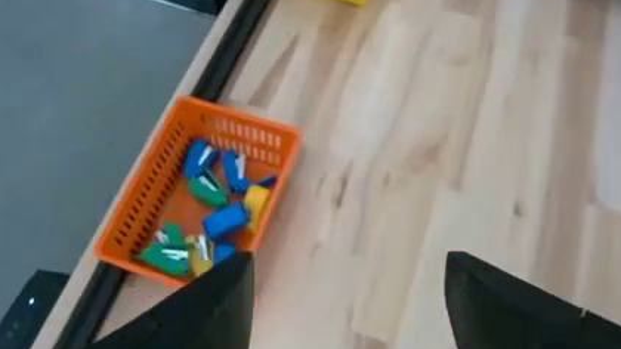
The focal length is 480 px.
Which is at less depth: the point at (182, 271) or the point at (65, 195)?
A: the point at (182, 271)
B: the point at (65, 195)

A

